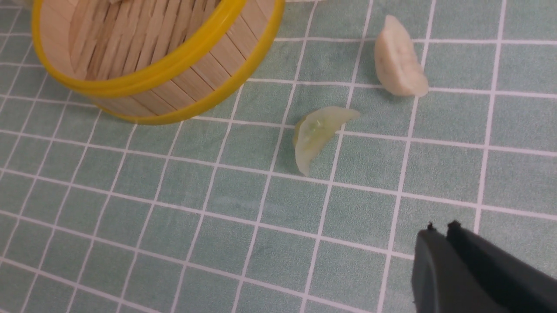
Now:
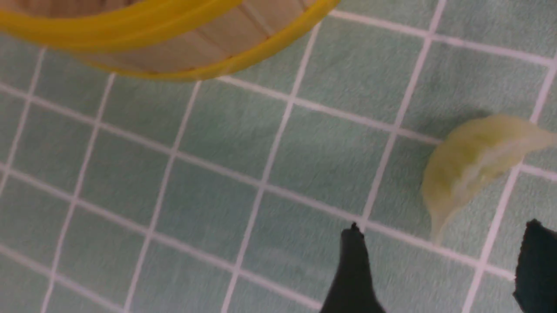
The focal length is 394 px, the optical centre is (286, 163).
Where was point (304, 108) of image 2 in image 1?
[237, 124]
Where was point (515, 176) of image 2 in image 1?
[341, 137]
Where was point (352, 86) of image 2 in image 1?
[260, 109]
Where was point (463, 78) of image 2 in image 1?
[311, 97]
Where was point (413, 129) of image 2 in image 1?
[291, 124]
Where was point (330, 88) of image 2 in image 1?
[250, 112]
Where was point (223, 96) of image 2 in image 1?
[196, 125]
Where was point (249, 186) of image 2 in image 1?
[209, 166]
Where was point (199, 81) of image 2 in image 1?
[182, 121]
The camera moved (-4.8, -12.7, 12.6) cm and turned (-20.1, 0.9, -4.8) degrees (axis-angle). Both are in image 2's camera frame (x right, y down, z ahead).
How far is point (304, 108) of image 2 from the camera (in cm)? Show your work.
In image 1: (237, 124)
Lens distortion: small
Corrected for the turn = (237, 124) rotated by (20.1, -0.9, 4.8) degrees = (235, -32)
Shift in y = -32 − 108 = -140 px
Pixels from centre = -32 − 163 = -195 px
Depth = (focal length × move down − pixels from centre × move ahead) / shift = (394 × (-12.7) − (-195) × 12.6) / (-140) = (-5003.8 − (-2457)) / (-140) = -2546.8 / (-140) = 18.2 cm
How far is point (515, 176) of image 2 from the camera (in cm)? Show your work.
In image 1: (341, 137)
Lens distortion: small
Corrected for the turn = (341, 137) rotated by (20.1, -0.9, 4.8) degrees = (348, -6)
Shift in y = -6 − 176 = -182 px
Pixels from centre = -6 − 163 = -169 px
Depth = (focal length × move down − pixels from centre × move ahead) / shift = (394 × (-12.7) − (-169) × 12.6) / (-182) = (-5003.8 − (-2129.4)) / (-182) = -2874.4 / (-182) = 15.8 cm
